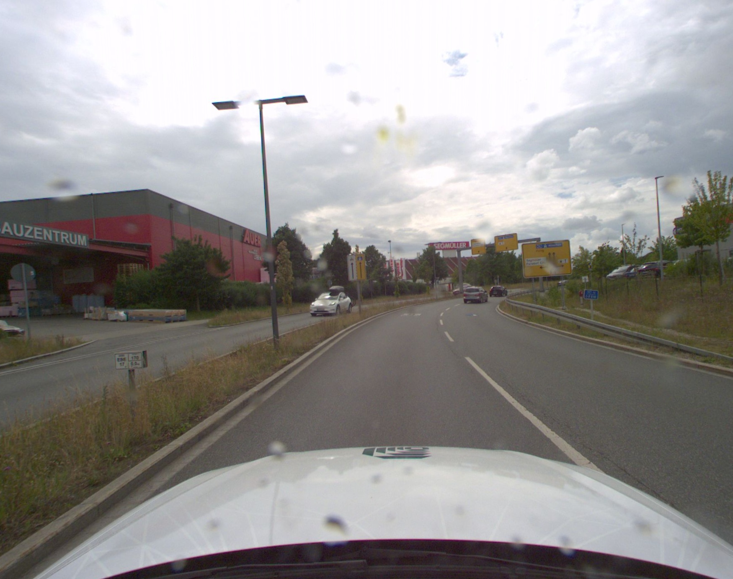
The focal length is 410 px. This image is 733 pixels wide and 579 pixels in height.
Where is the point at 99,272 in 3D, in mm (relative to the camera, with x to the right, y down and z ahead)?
(-24808, -1525, 39715)

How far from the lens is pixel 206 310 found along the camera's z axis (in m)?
34.9

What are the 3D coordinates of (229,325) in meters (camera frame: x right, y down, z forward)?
(-6.91, 1.80, 21.18)

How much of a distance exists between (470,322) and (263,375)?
43.0ft

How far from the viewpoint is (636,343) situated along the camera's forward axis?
391 inches

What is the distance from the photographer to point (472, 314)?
2452 cm

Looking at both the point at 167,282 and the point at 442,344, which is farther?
the point at 167,282

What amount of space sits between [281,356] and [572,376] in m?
6.51

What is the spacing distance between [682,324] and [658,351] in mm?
5178

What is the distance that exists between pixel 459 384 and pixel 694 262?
26395mm

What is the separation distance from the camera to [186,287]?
3212 centimetres

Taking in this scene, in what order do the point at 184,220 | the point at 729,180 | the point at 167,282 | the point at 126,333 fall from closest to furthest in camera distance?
the point at 729,180, the point at 126,333, the point at 167,282, the point at 184,220

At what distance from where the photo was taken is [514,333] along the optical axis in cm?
1407

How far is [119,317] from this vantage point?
2887 cm

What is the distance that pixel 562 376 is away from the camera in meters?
6.93

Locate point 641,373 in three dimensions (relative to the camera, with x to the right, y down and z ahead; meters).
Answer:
(4.91, 1.48, 6.94)

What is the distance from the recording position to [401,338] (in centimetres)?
1305

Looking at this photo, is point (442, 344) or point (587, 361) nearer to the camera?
point (587, 361)

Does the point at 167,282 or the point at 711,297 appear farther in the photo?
the point at 167,282

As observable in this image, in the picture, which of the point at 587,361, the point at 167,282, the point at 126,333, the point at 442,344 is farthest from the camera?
the point at 167,282

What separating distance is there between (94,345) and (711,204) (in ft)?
81.8

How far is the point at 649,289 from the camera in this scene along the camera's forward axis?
18.4 metres

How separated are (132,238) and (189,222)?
7940mm
